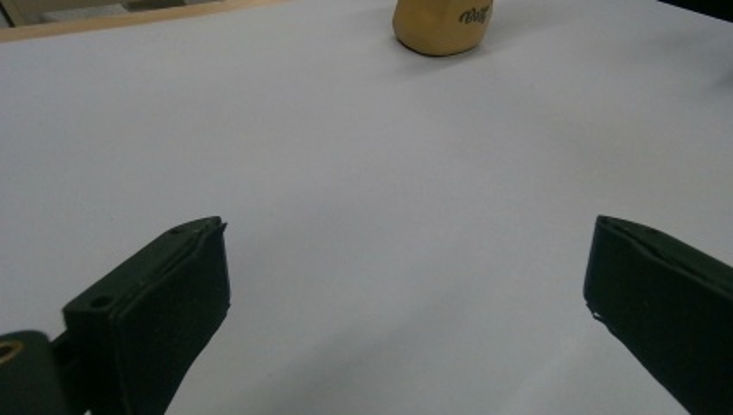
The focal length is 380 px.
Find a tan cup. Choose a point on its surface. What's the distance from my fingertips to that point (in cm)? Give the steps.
Where the fingertips would meet: at (398, 232), depth: about 11.4 cm
Tan cup: at (438, 26), depth: about 30.0 cm
Forward = object depth - fingertip depth = 30.0 - 11.4 = 18.6 cm
Right of the fingertips: about 4.8 cm
Down from the fingertips: about -15.3 cm
Straight-line distance = sqrt(forward^2 + right^2 + down^2) = sqrt(18.6^2 + 4.8^2 + (-15.3)^2) = 24.6 cm
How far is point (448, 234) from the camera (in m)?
0.181
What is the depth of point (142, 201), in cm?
18.1
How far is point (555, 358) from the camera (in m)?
0.141
